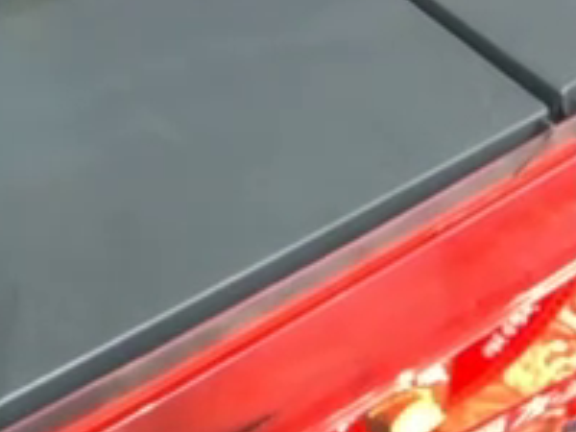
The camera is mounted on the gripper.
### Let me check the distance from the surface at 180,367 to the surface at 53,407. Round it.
3 centimeters

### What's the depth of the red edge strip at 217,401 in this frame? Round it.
22 centimeters

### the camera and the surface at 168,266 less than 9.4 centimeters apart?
No

